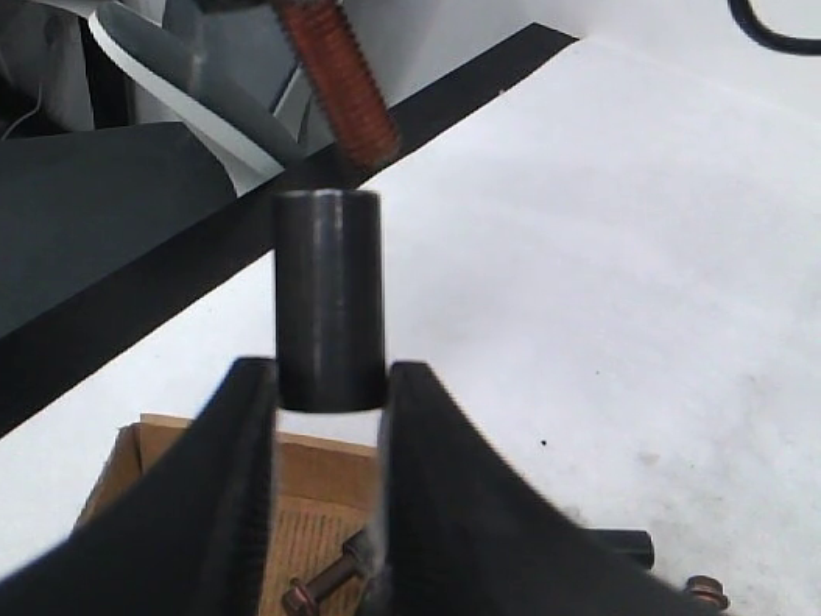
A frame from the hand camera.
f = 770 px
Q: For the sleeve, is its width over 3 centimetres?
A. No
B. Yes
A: A
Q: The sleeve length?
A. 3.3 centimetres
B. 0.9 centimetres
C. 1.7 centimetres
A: A
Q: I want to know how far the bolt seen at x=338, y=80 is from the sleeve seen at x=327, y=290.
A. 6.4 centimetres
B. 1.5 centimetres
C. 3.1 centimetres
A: C
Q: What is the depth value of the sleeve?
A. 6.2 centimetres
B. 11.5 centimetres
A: B
